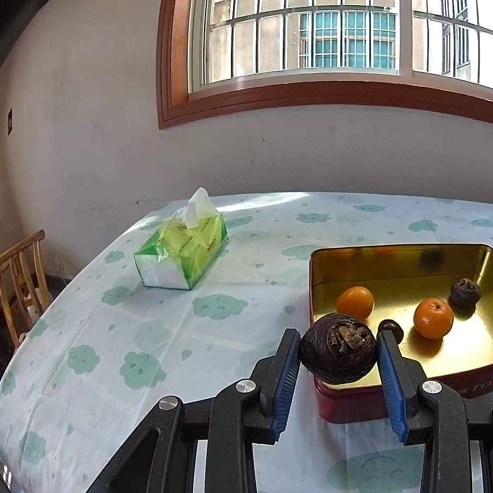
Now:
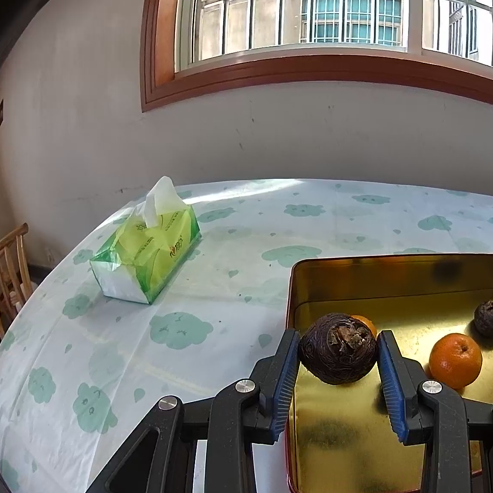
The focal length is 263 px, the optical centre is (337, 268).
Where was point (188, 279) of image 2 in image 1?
[221, 270]
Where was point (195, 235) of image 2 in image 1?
[224, 237]
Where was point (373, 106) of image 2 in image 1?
[369, 126]
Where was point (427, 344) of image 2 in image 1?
[412, 309]
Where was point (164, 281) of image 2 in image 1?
[201, 272]
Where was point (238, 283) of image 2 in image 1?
[265, 272]
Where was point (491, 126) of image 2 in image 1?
[475, 139]
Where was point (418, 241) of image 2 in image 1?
[408, 240]
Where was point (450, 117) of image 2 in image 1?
[437, 133]
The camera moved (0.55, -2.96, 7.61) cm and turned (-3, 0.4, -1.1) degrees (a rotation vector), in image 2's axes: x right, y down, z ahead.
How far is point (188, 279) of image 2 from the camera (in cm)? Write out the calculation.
Same point in image 1: (221, 270)
Lens distortion: too large to triangulate
Depth by eye ~ 26.1 cm
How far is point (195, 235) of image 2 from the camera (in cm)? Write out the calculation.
Same point in image 1: (224, 237)
Lens distortion: too large to triangulate
Depth by eye ~ 31.0 cm
